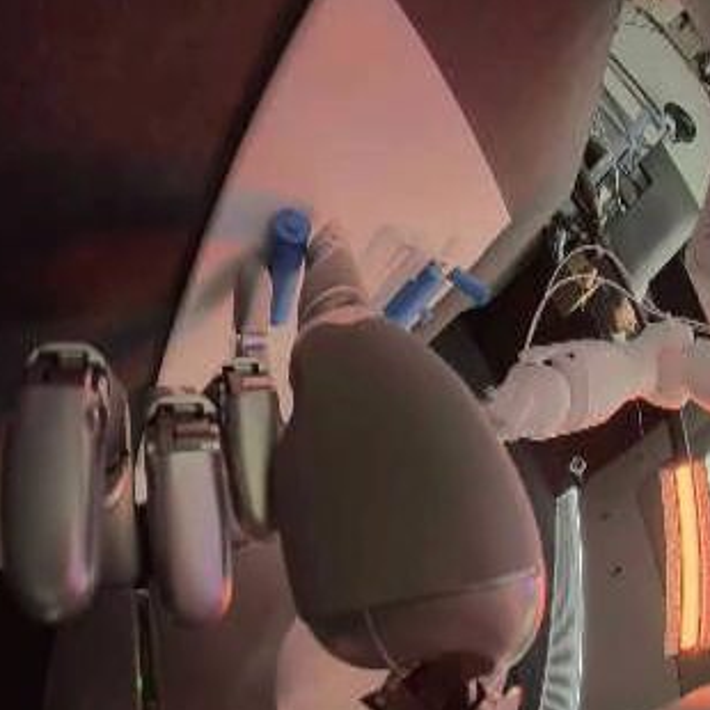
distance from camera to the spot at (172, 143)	6.6 centimetres
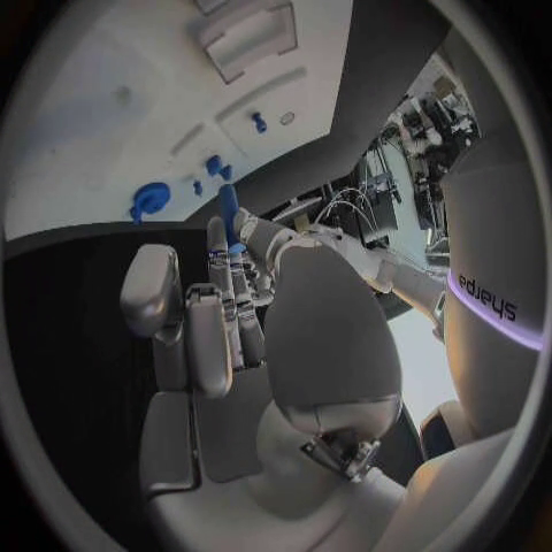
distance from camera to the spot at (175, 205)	26.3 centimetres
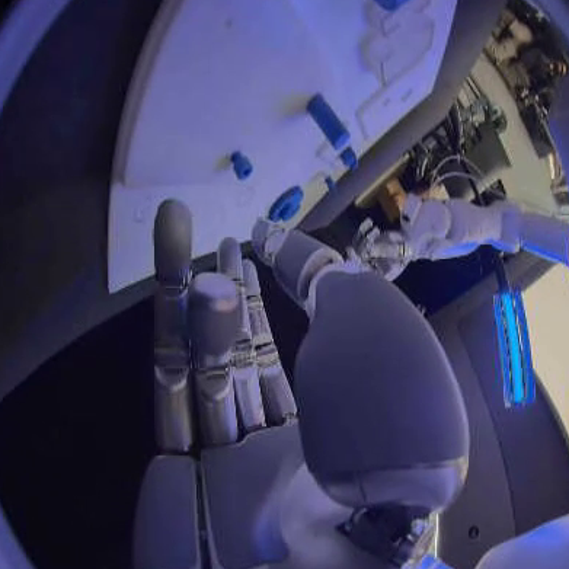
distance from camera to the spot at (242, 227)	26.0 centimetres
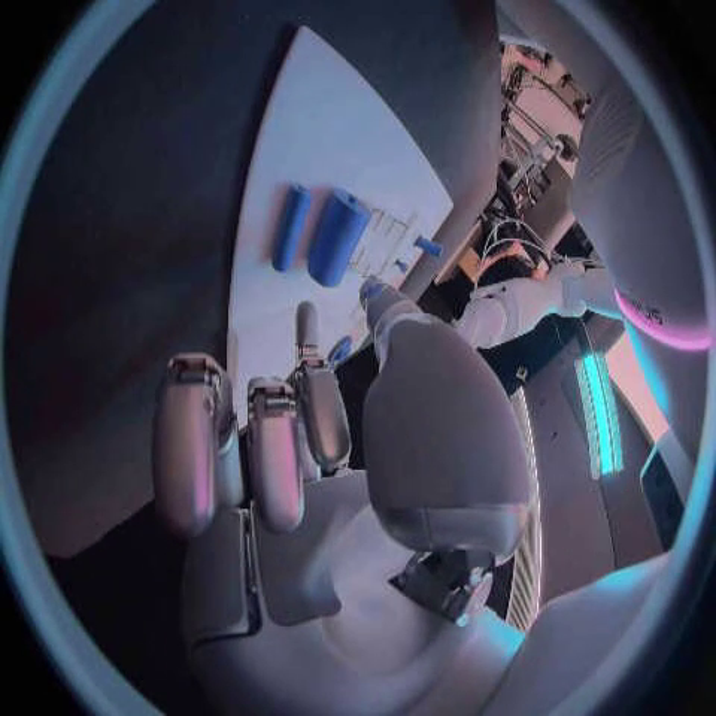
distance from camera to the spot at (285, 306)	19.0 centimetres
